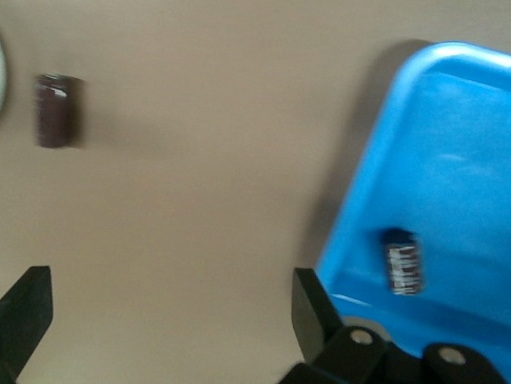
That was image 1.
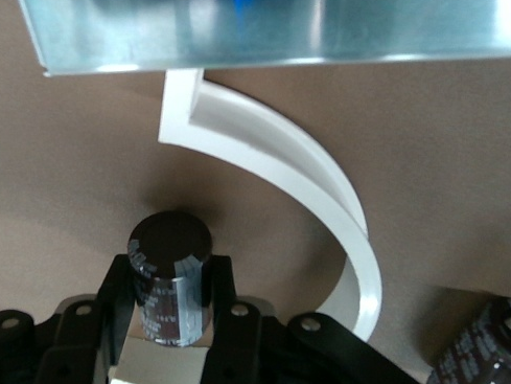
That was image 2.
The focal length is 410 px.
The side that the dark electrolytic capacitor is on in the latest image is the left.
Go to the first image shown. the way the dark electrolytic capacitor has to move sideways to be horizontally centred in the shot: left.
